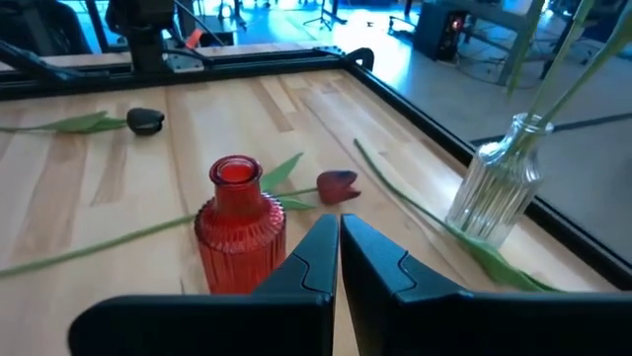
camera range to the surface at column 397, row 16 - 4336 mm
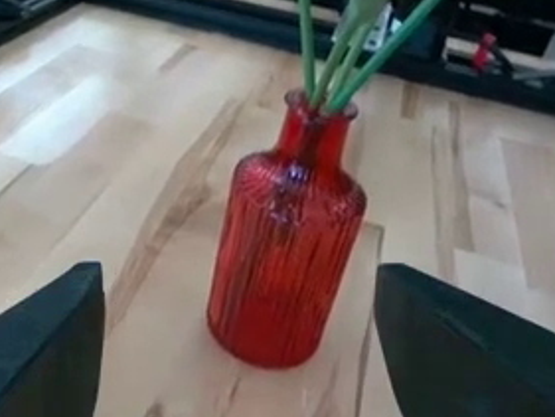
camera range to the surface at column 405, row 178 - 496 mm
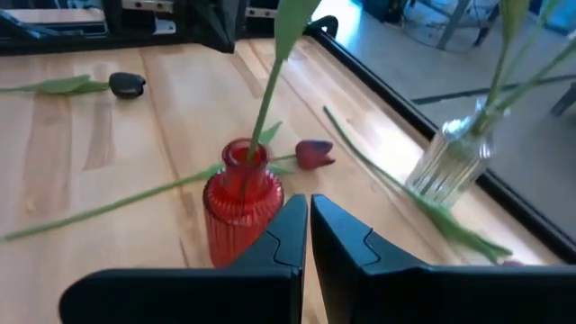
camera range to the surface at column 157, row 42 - 524 mm
